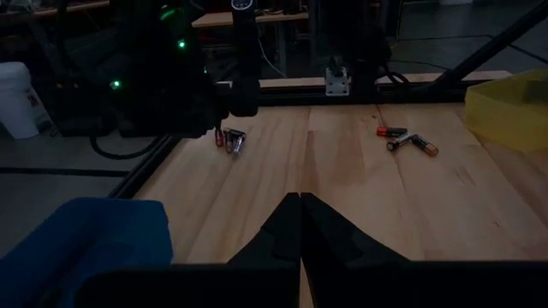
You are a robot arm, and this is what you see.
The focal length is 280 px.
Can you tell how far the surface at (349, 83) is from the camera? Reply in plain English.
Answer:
Depth: 0.620 meters.
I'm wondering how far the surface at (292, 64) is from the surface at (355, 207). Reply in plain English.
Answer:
It comes to 3.052 meters.
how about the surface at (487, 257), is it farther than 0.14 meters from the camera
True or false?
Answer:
true
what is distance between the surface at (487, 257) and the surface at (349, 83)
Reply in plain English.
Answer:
Roughly 0.437 meters in a straight line.
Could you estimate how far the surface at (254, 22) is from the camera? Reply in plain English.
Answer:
Close to 1.577 meters.
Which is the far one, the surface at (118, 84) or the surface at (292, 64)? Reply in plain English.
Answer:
The surface at (292, 64) lies farther out.
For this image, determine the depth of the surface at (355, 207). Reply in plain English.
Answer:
That's 0.350 meters.
